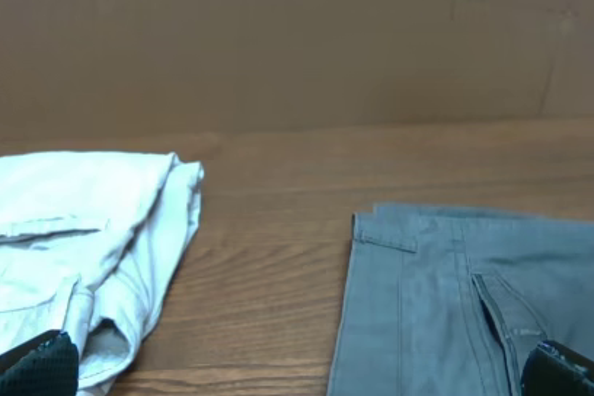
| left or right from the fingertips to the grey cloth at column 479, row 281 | right |
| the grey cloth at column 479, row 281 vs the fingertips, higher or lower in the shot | higher |
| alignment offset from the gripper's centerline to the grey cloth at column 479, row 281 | 5.0 inches to the right / 5.4 inches down |
